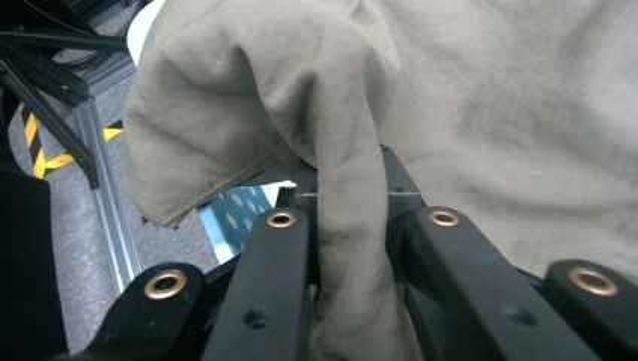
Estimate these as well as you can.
[request] Who's closer to the camera, the surface at (328,276) or the surface at (124,245)?
[reply] Weighing the surface at (328,276) against the surface at (124,245) for camera distance, the nearer is the surface at (328,276).
[request] Estimate the camera's range to the surface at (599,322). Answer in inches.
[reply] Measured from the camera, the surface at (599,322) is 2.0 in away.
[request] Report the point-to-point distance between the surface at (462,247) and the aluminium rail near (106,197). Answer in inches.
[reply] The real-world distance between the surface at (462,247) and the aluminium rail near (106,197) is approximately 45.5 in.
